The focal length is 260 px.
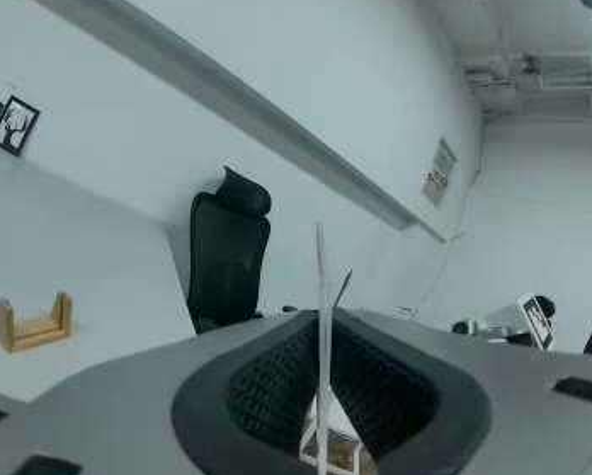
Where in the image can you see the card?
(325, 324)

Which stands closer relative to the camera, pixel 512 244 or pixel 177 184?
pixel 177 184

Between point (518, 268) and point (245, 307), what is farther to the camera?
point (518, 268)

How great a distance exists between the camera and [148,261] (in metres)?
0.689

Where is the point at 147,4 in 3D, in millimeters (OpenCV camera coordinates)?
(-579, -816, 643)

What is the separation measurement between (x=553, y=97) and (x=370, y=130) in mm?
2120

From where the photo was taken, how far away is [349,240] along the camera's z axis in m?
1.708

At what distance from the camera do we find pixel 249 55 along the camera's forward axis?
2.957 ft

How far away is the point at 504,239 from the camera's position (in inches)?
72.75

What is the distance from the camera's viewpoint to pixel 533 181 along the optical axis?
173.9cm

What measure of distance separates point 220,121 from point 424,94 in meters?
1.446

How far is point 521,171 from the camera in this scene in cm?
184.3

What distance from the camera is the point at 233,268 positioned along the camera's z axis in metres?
1.124

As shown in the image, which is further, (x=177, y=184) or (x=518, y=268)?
(x=518, y=268)

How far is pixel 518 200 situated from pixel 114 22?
3.035 m

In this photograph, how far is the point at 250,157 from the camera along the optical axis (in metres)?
1.201

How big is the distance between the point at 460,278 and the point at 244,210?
6.553ft

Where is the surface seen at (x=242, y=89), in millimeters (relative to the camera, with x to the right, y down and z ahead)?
(-250, -643, 1007)
